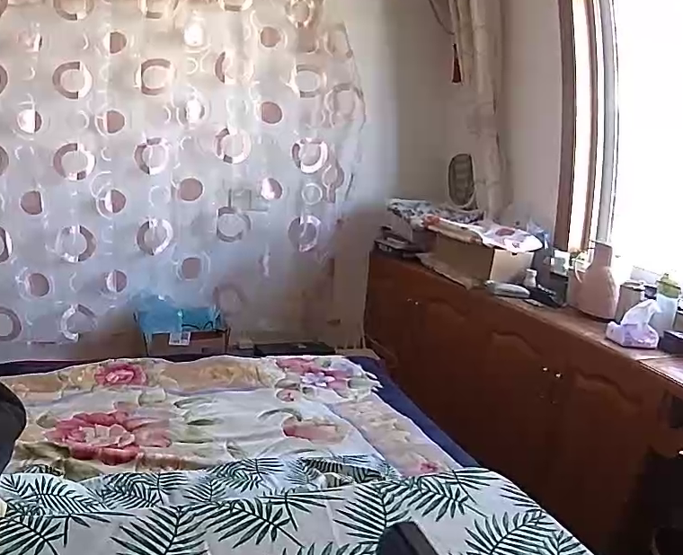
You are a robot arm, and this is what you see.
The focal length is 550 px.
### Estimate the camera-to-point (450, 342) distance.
6.5 ft.

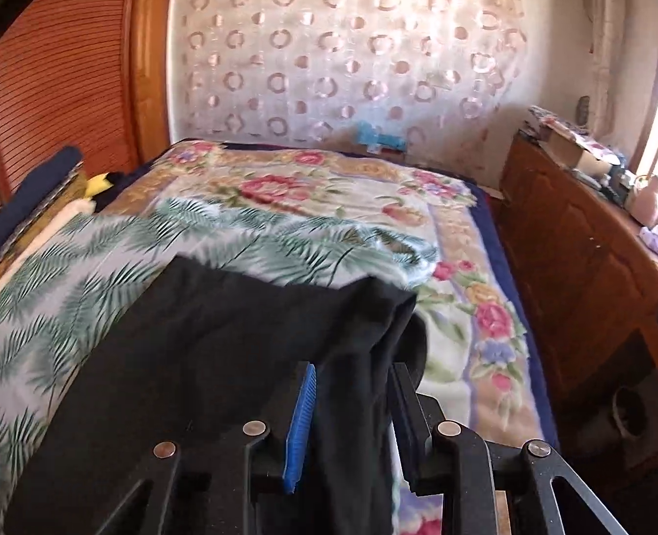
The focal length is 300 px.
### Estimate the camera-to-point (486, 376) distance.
1.6 ft.

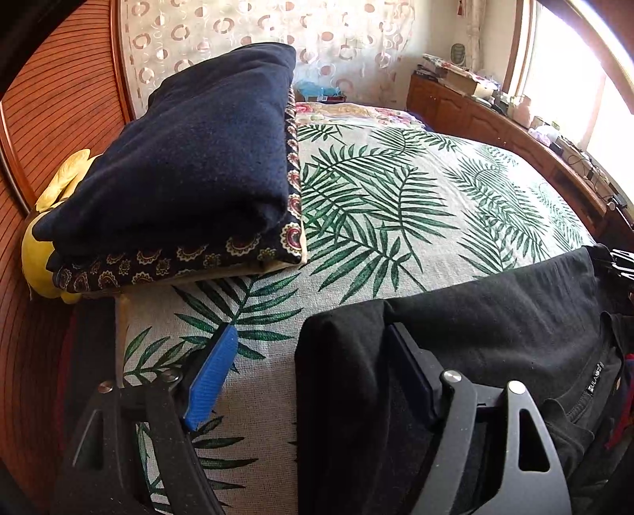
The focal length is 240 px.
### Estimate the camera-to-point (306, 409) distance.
0.3 ft.

